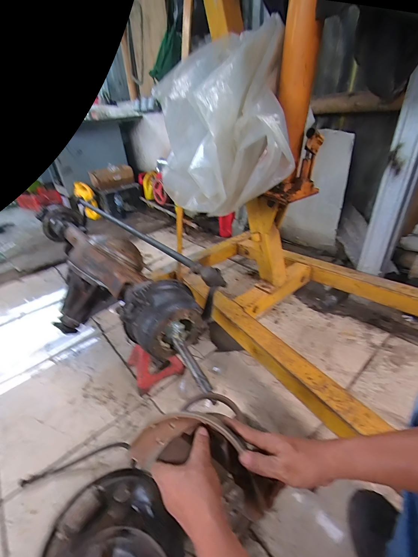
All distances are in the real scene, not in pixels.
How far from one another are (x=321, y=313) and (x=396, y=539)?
30.33 inches

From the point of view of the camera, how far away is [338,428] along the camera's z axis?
0.580 metres

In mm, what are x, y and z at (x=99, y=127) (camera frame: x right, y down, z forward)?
(-890, -1228, 2120)

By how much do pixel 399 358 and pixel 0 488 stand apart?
4.025ft

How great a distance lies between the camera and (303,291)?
1237mm

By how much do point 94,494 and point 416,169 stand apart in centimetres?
128.9

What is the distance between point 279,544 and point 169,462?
1.236 ft

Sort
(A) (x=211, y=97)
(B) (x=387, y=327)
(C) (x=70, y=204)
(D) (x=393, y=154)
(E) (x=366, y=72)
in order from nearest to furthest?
(A) (x=211, y=97) < (E) (x=366, y=72) < (D) (x=393, y=154) < (B) (x=387, y=327) < (C) (x=70, y=204)

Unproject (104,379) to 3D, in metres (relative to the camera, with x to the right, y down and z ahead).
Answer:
(-0.364, 0.353, 0.905)

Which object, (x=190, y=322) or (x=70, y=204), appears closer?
(x=190, y=322)

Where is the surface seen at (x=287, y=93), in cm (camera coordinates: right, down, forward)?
(19.6, -45.9, 64.7)

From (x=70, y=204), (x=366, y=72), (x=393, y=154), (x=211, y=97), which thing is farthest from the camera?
(x=70, y=204)

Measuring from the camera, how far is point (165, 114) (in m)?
0.635

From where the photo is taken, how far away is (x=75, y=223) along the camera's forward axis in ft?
4.308

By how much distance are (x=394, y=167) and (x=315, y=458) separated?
882 millimetres

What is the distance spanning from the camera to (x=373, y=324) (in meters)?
1.044

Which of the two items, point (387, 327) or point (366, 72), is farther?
point (387, 327)

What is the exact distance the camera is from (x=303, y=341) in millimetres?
993

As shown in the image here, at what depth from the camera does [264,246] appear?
968 millimetres

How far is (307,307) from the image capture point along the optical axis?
116.7 cm

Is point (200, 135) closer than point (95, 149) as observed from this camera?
Yes

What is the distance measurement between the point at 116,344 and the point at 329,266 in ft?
3.108

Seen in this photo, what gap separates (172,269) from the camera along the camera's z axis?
116.8 centimetres
